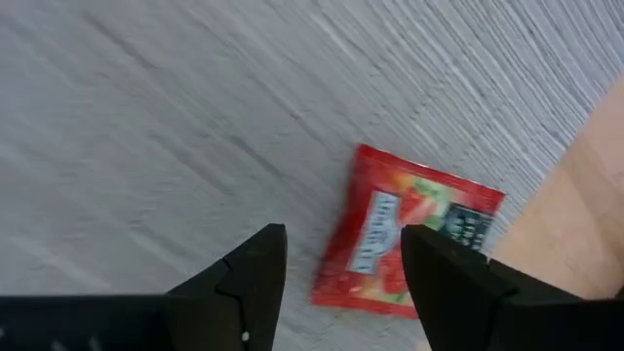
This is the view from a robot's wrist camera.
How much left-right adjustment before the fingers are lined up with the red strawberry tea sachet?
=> 2.4 centimetres right
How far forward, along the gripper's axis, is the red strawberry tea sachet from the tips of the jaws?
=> 1.7 centimetres
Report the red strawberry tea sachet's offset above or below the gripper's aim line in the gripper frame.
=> 0.7 centimetres up
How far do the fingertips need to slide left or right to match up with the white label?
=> 1.5 centimetres right
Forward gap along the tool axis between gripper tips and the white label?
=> 1.1 centimetres
